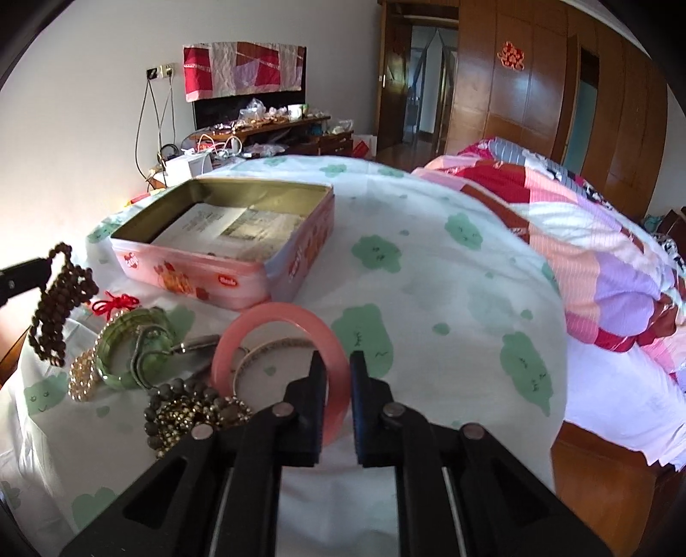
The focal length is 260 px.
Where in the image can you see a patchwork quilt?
(600, 240)

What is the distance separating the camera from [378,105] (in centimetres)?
250.4

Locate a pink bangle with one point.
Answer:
(279, 317)

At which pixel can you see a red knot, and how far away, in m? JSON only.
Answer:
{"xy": [116, 304], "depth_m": 0.172}

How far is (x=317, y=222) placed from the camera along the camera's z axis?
0.223 m

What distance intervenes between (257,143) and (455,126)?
7.466 feet

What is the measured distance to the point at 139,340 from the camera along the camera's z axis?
121mm

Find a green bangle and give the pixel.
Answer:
(129, 339)

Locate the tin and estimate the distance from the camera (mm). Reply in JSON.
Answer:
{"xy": [223, 274], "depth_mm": 165}

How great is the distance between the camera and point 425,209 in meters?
0.313

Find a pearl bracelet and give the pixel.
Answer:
(82,377)

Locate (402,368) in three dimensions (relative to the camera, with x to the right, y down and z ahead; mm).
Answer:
(42, 47, 154)

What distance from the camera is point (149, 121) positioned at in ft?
3.034

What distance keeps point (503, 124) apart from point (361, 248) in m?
2.940

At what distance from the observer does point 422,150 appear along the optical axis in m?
3.417

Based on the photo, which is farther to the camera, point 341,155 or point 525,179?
point 341,155

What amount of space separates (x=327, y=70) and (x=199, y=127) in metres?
1.352

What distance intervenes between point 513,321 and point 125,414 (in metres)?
0.289

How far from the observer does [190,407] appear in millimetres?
110

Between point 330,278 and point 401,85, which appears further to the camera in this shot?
point 401,85

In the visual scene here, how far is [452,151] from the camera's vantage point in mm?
2476

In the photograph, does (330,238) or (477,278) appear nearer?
(477,278)

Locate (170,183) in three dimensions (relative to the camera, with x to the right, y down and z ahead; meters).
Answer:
(-0.818, -0.538, 1.041)
